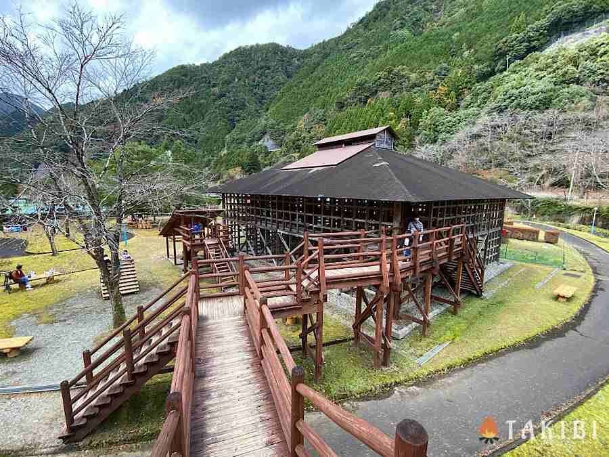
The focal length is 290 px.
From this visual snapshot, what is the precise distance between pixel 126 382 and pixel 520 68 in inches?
2606

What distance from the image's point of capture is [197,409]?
391 cm

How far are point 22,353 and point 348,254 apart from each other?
1074cm

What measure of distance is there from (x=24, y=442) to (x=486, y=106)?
59991 millimetres

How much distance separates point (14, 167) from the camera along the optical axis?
929cm

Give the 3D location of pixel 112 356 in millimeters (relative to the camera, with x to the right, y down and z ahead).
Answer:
(-5879, 3919, 8883)

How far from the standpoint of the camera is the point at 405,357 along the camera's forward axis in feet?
29.0

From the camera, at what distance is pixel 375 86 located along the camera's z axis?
7119 cm

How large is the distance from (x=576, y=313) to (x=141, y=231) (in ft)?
129

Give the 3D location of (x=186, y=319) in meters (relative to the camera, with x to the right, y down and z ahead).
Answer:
(-1.81, 1.39, 4.45)

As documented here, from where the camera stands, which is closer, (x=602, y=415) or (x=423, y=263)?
(x=602, y=415)

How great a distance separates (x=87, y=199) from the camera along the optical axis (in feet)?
30.9

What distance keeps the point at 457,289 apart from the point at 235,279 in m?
9.50

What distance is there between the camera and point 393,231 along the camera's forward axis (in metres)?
11.4

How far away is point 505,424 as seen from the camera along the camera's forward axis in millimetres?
6262

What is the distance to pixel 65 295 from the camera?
556 inches

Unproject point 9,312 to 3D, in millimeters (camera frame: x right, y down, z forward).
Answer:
(-12398, 3530, 12195)

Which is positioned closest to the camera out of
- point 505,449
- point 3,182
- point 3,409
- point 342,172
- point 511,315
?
point 505,449

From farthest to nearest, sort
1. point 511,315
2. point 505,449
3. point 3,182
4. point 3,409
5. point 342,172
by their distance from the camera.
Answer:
point 342,172 > point 511,315 > point 3,182 > point 3,409 > point 505,449

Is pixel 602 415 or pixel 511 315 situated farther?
pixel 511 315

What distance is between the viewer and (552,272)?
17031 millimetres

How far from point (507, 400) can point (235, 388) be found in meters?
6.80
